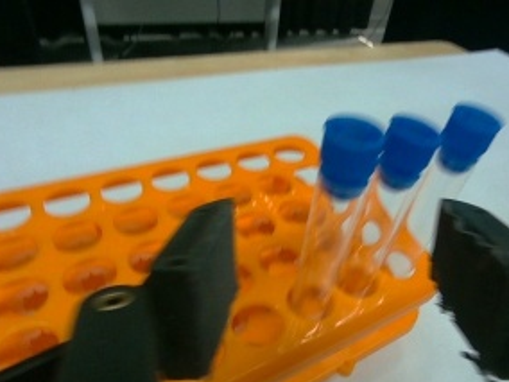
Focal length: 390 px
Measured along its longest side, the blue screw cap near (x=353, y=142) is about two centimetres.
